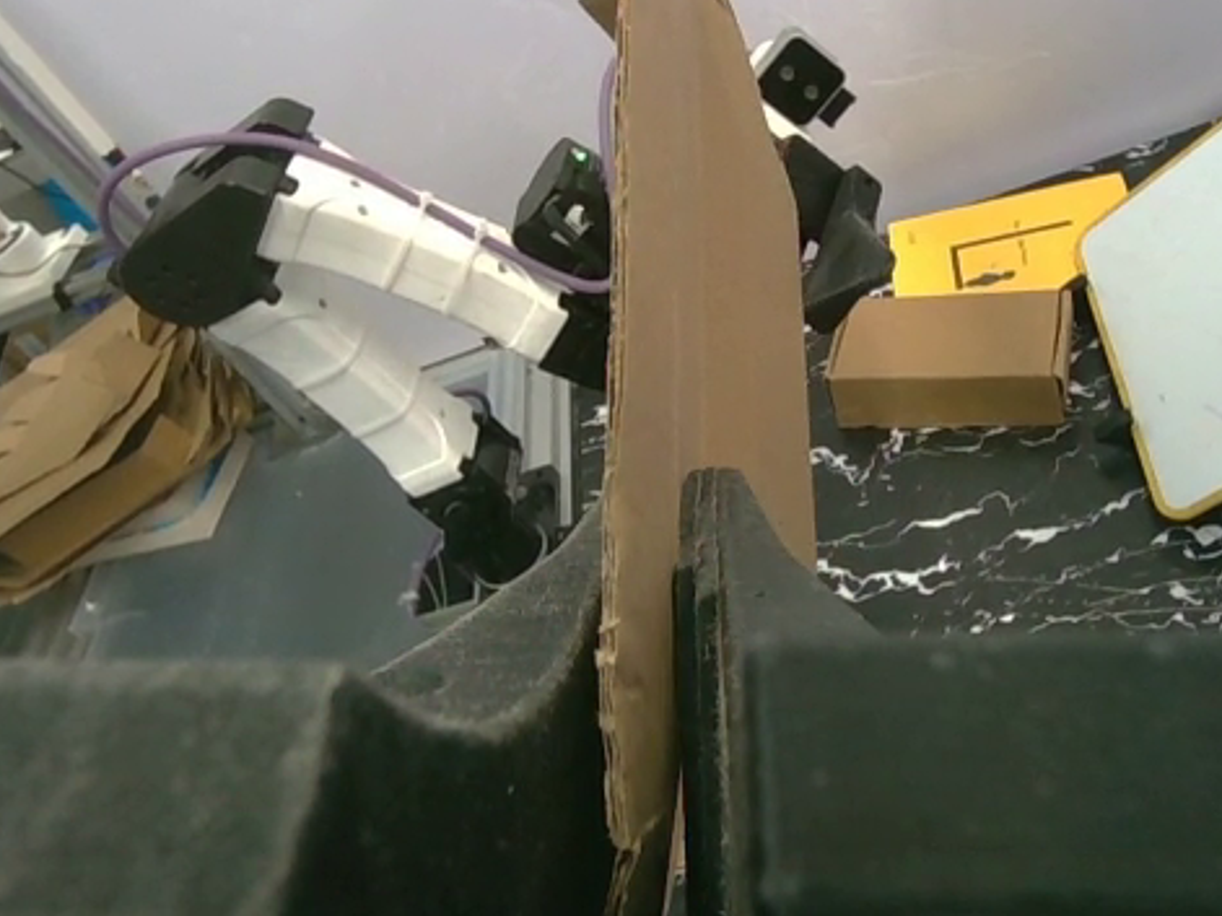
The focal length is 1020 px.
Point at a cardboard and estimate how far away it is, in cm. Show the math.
Location: (937, 361)
Edges: (828, 364), (1066, 357)
Apparent size = sqrt((1066 - 828)^2 + (364 - 357)^2) = 238 px
True size: about 18.3 cm
Distance from the camera = focal length * true size / apparent size = 1020 * 18.3 / 238 = 78.4 cm
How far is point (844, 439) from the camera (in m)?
0.834
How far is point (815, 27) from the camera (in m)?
0.888
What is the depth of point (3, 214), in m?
1.372
